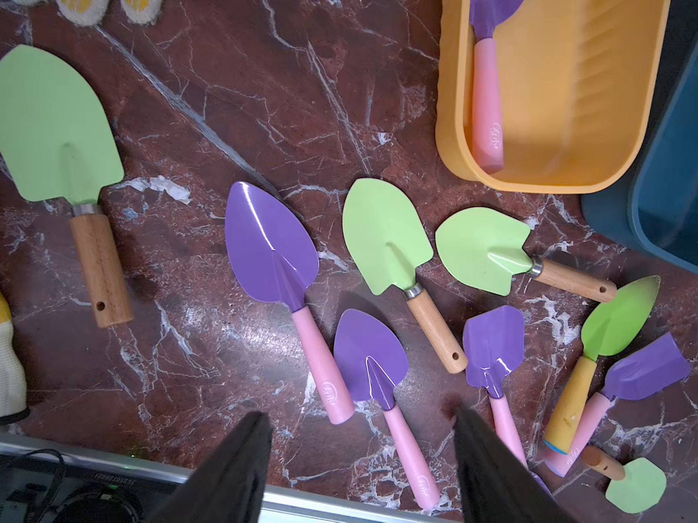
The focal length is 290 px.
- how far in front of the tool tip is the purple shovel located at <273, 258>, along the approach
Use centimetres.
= 16.8
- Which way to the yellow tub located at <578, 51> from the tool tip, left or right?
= right
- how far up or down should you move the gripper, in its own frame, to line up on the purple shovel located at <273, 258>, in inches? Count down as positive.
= 1.1
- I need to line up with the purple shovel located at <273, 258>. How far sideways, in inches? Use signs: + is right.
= -3.0
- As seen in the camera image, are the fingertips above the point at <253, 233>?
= no
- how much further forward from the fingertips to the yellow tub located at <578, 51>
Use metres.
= 0.262
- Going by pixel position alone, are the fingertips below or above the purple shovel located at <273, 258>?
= below
